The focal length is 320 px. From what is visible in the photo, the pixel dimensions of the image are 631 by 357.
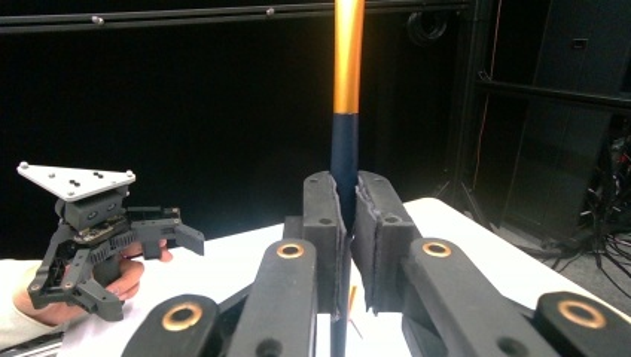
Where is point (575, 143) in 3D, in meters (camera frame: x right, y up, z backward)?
(0.996, 0.137, -1.222)

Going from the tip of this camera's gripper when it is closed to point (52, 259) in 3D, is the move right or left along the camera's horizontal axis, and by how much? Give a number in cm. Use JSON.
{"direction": "left", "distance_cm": 23.4}

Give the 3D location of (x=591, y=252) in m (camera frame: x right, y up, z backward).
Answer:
(1.164, -0.305, -1.345)

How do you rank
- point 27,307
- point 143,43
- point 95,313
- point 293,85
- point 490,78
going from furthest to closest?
point 490,78, point 293,85, point 143,43, point 27,307, point 95,313

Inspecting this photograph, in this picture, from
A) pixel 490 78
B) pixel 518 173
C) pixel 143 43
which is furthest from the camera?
pixel 518 173

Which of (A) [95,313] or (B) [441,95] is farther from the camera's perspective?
(B) [441,95]

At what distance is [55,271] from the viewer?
0.275 meters

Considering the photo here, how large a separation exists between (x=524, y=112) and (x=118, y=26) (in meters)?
1.378

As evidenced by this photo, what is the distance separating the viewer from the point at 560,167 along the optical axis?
4.190ft

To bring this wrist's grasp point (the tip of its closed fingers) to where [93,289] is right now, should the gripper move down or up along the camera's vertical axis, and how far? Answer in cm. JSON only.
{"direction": "down", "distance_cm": 8.1}

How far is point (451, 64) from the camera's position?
1277 mm

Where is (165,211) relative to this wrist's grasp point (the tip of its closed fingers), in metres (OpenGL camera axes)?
(-0.174, -0.028, -0.246)

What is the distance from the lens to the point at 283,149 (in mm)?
1161

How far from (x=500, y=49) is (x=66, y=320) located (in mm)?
1427

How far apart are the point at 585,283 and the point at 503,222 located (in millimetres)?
378

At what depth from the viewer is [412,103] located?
127.7cm

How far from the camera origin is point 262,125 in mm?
1107

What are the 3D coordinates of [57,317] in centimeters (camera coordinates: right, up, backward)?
(-27.3, -14.7, -34.1)

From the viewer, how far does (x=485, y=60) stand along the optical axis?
1.231 metres

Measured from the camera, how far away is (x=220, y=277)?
436mm

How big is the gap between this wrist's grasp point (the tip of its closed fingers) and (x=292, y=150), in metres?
1.070

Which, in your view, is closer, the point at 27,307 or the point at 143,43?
the point at 27,307

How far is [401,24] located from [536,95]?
509 millimetres

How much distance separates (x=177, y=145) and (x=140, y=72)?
236mm

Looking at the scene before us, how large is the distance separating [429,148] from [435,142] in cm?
3.6

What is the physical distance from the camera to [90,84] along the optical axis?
906 millimetres
